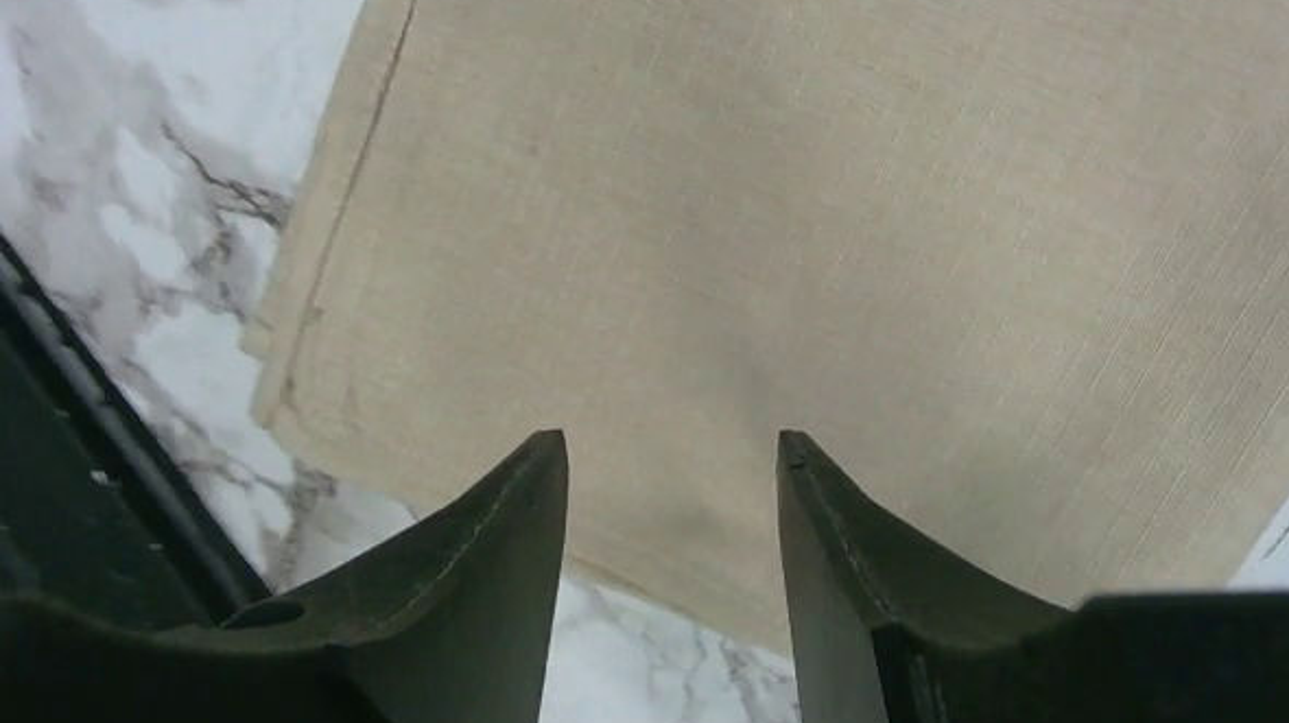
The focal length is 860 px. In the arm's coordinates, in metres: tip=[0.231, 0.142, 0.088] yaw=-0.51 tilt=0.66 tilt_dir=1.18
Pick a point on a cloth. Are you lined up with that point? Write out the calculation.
Cloth: at (949, 143)
Where the gripper would land if it went straight down: (708, 351)
Offset right in the image ~ 0.058 m
Offset up in the image ~ 0.052 m
Image right, in the arm's axes = (cos(yaw), sin(yaw)) = (cos(-0.51), sin(-0.51)) = (0.873, -0.488)
Image up, in the arm's axes = (-sin(yaw), cos(yaw)) = (0.488, 0.873)
Move = offset right * image right + offset up * image up = 0.058 * (0.873, -0.488) + 0.052 * (0.488, 0.873) = (0.076, 0.017) m
Goal = tip + move = (0.231, 0.142) + (0.076, 0.017) = (0.307, 0.159) m
Distance to move = sqrt(0.076**2 + 0.017**2) = 0.078 m
Lined up (within 0.02 m)? 0.078 >= 0.02, so no
